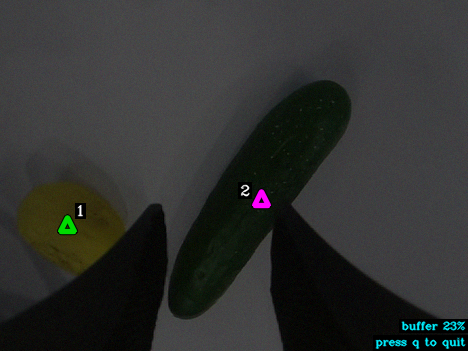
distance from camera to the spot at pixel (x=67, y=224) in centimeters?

Approx. 22.5 centimeters.

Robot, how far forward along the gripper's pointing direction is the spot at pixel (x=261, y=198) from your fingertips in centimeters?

Approx. 8.9 centimeters.

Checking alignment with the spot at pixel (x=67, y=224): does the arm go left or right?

Left.

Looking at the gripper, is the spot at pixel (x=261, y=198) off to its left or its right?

Right.

